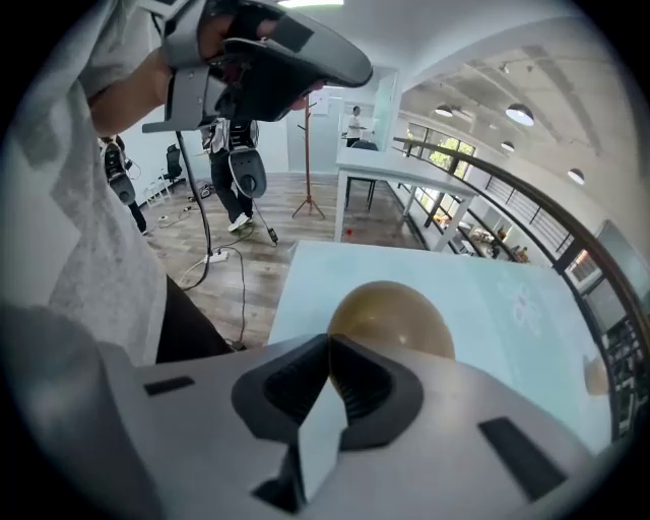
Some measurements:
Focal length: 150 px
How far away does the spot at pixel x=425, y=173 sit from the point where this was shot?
Around 89.2 centimetres.
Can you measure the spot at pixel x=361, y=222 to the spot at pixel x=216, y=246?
~163.4 centimetres
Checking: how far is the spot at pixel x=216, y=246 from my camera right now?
Roughly 137.7 centimetres from the viewpoint.
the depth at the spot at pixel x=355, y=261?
Close to 26.9 centimetres.
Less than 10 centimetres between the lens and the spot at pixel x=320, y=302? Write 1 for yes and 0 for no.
0
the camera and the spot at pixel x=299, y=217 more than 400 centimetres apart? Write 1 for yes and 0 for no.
0
